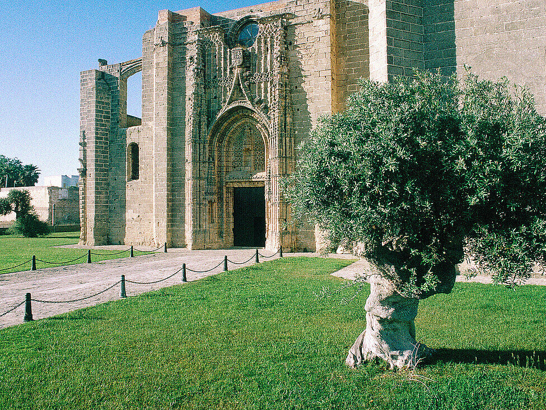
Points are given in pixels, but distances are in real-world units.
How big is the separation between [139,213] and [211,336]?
15.0 meters

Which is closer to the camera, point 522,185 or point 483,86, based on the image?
point 522,185

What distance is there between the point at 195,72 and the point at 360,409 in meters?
16.7

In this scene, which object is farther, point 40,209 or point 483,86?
point 40,209

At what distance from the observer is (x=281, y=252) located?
1392cm

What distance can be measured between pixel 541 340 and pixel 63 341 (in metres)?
6.40

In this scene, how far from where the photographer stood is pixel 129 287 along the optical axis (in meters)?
9.17

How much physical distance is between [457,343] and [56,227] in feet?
118

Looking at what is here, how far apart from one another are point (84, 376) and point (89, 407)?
70 centimetres

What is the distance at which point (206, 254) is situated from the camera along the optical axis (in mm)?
15574

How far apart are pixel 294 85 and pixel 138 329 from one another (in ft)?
42.4

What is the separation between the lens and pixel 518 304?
21.8 ft

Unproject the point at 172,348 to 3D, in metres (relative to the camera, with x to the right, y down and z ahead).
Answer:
(-1.31, 1.86, 5.04)

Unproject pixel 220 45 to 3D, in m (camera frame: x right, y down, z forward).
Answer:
(-2.39, -7.28, 17.57)

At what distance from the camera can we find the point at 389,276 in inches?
158

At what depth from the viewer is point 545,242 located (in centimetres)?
340

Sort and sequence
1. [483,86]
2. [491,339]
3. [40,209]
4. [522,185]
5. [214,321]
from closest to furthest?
[522,185]
[483,86]
[491,339]
[214,321]
[40,209]

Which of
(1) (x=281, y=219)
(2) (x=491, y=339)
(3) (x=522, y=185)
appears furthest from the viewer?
(1) (x=281, y=219)

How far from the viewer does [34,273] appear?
11641 millimetres

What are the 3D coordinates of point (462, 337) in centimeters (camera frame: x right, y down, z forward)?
(254, 178, 505)

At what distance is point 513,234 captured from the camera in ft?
11.0

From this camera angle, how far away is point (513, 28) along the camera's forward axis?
29.9ft

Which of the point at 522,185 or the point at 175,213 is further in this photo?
the point at 175,213
